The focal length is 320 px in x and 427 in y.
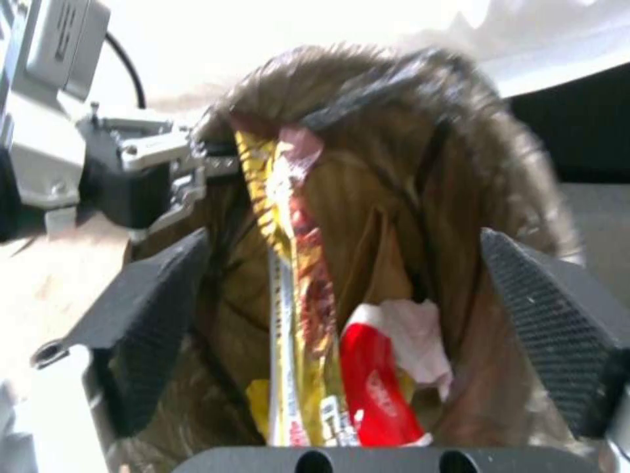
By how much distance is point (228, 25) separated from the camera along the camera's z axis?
1.510ft

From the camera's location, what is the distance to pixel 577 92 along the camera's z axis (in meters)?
0.36

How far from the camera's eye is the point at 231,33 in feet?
1.52

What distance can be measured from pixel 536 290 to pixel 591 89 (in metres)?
0.39

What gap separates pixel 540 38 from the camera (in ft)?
0.89

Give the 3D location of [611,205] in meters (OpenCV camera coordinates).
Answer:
(0.377, -0.030, 0.400)

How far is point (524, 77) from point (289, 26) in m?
0.28

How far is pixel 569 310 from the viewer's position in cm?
8.3

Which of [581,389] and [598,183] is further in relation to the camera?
[598,183]

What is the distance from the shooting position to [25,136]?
0.14m

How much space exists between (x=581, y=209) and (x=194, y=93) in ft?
1.79

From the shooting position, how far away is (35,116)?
0.15 m

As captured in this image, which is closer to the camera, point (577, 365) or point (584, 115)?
point (577, 365)

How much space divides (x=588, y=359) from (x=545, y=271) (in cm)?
2.1

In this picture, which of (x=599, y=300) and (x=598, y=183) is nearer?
(x=599, y=300)

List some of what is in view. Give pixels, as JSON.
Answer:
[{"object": "yellow snack wrapper", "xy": [288, 263]}, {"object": "red packet", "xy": [373, 387]}]

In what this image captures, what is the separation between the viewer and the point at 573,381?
0.08 meters

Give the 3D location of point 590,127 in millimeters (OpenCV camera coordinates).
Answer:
(336, -99, 383)
